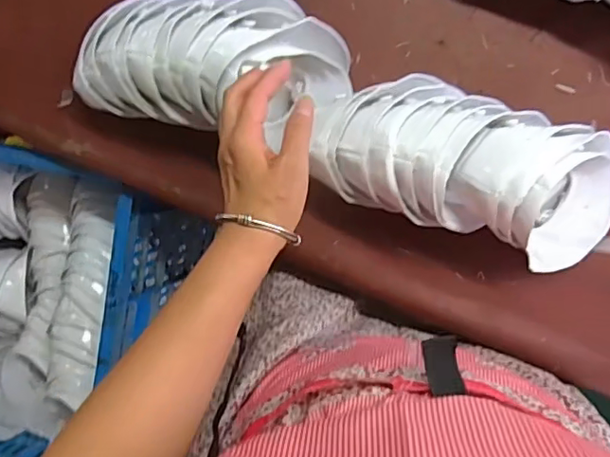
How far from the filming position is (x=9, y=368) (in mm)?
931

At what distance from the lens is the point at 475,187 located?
0.502 m

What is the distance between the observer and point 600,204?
0.563m

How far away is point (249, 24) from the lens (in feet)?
1.719

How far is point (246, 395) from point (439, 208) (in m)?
0.246

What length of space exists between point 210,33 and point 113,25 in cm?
11.4

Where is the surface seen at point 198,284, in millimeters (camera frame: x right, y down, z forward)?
(-79, 40, 419)

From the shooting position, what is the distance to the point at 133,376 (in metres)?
0.388

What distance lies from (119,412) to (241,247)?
5.47 inches

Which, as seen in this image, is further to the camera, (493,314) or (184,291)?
(493,314)

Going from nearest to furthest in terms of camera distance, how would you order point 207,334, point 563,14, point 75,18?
1. point 207,334
2. point 563,14
3. point 75,18

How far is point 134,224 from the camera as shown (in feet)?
2.402

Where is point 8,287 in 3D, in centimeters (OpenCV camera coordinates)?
(-47.1, 9.2, 89.8)

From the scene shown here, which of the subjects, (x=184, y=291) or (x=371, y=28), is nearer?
(x=184, y=291)

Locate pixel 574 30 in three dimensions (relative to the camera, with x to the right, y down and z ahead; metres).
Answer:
(0.281, -0.207, 0.577)

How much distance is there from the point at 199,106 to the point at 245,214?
7.04 inches

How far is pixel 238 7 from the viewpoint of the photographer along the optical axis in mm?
539

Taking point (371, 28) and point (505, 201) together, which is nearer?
point (505, 201)

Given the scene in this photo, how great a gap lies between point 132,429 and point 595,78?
54.6cm

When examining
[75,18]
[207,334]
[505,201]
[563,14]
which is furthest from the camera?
[75,18]

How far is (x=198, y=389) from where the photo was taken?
404mm

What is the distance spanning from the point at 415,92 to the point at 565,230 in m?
0.205

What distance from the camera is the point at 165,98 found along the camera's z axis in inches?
21.91
